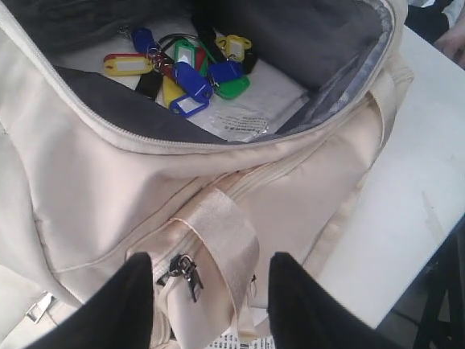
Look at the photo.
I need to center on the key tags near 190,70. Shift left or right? left
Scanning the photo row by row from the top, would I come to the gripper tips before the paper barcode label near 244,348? Yes.
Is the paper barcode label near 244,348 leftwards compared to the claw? No.
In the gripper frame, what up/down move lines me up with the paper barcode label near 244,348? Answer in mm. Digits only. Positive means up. -186
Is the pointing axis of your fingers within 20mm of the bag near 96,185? No.
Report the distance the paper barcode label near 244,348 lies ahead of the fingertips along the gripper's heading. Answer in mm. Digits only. 165
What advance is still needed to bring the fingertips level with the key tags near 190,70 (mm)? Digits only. 291
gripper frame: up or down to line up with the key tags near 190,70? up
